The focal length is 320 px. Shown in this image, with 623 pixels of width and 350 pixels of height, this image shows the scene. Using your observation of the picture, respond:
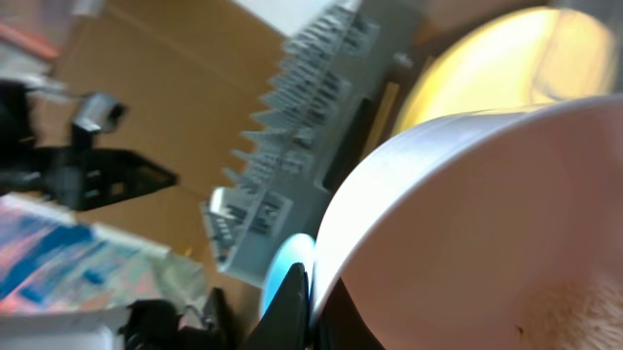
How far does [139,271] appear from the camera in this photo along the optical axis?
3.238 ft

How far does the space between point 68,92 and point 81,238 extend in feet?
1.372

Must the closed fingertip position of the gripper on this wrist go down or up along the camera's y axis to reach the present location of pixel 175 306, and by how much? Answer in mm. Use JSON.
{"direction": "down", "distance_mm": 183}

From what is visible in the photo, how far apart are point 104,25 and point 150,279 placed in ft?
2.510

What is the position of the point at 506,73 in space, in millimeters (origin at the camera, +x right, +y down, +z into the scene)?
(178, -90, 282)

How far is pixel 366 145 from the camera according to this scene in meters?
0.439

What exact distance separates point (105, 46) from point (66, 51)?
0.095m

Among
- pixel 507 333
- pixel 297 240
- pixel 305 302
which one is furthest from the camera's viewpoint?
pixel 297 240

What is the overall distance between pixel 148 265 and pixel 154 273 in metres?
0.032

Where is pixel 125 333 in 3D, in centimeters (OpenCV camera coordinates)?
(-26.0, 22.8, 44.4)

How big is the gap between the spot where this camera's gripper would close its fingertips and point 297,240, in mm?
307

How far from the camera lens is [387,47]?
1.532 ft

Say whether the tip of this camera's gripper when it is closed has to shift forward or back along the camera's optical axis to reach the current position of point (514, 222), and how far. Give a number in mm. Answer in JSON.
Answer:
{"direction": "forward", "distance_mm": 35}

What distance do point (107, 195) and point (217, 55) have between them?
769mm

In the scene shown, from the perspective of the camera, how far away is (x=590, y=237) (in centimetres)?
12.1

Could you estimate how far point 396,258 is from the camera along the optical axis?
128 millimetres

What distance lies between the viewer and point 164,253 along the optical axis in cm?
100.7

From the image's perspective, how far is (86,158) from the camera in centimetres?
32.9

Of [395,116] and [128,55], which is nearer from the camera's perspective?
[395,116]

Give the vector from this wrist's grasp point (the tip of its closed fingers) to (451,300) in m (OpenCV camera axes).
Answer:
(0.062, 0.020, 0.041)

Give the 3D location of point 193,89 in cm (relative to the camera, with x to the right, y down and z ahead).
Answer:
(-35.9, -26.1, 98.2)

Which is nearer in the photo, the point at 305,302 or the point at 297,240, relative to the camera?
the point at 305,302

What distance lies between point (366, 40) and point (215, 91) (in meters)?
0.675

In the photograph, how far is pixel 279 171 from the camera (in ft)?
1.426

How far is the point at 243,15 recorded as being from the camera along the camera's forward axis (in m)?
1.011

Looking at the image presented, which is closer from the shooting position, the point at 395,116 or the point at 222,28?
the point at 395,116

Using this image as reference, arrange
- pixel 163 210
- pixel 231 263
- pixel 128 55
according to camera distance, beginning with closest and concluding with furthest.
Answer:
pixel 231 263 < pixel 128 55 < pixel 163 210
